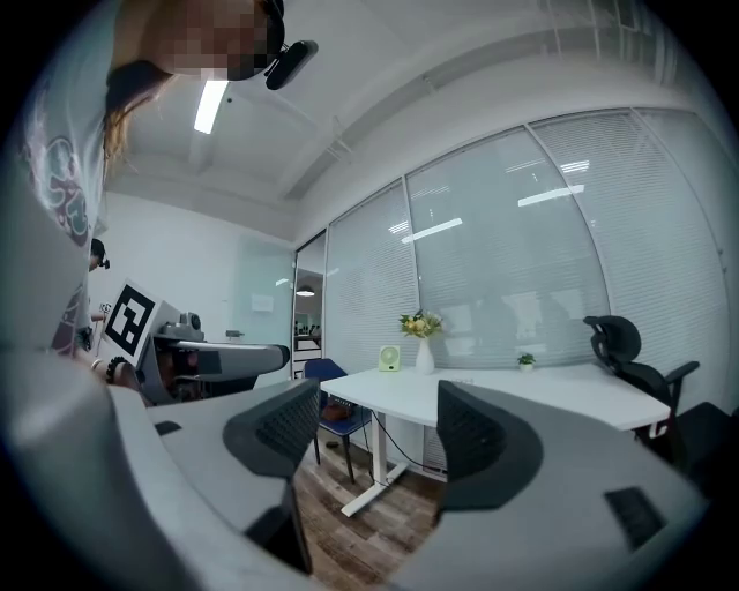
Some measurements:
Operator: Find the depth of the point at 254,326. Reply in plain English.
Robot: 1.9 m, roughly.
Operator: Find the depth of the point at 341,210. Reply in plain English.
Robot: 1.8 m, roughly.
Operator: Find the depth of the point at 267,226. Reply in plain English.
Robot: 2.3 m, roughly.
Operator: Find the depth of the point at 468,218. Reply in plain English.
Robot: 1.0 m, roughly.
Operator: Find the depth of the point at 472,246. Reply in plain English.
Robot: 0.9 m, roughly.
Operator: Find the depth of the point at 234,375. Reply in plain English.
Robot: 0.1 m, roughly.
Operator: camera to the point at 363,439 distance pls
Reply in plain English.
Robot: I'd say 1.2 m.
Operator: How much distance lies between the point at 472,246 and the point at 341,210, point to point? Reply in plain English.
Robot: About 1.5 m.
